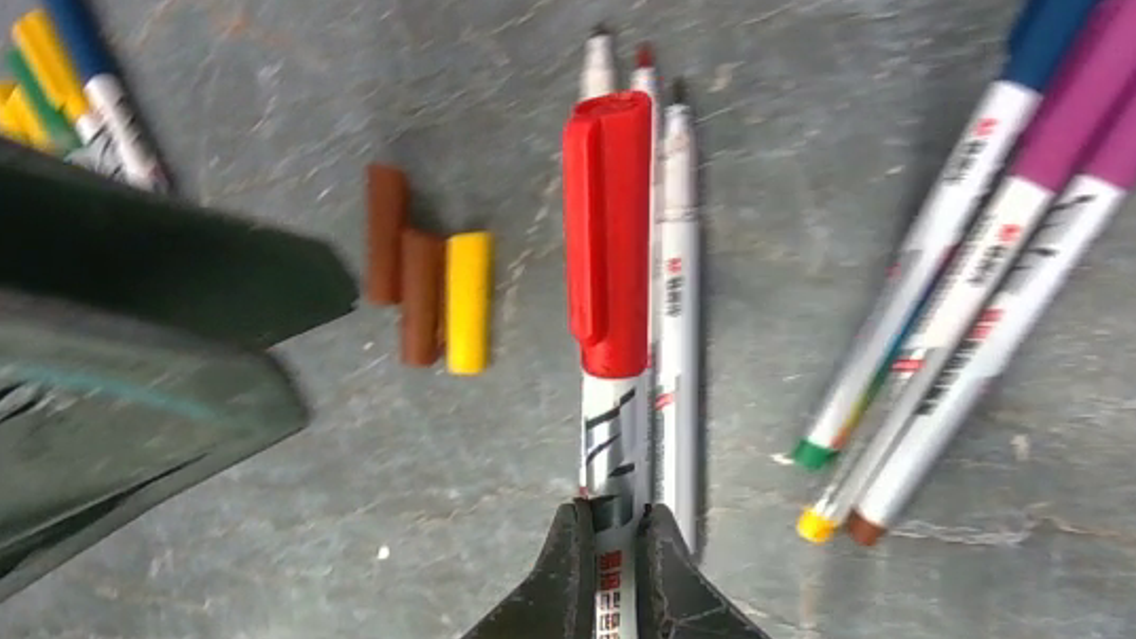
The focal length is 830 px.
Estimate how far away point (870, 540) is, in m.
0.212
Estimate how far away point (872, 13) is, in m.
0.192
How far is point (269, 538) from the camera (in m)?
0.314
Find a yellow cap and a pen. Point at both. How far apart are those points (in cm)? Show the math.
Yellow cap: pixel (466, 301), depth ≈ 24.4 cm
Pen: pixel (612, 434), depth ≈ 13.3 cm
Gap across the image ≈ 6.0 cm
Depth gap = 24.4 − 13.3 = 11.1 cm
Distance = √(gap across the image² + depth gap²) = √(6.0² + 11.1²) = 12.6 cm
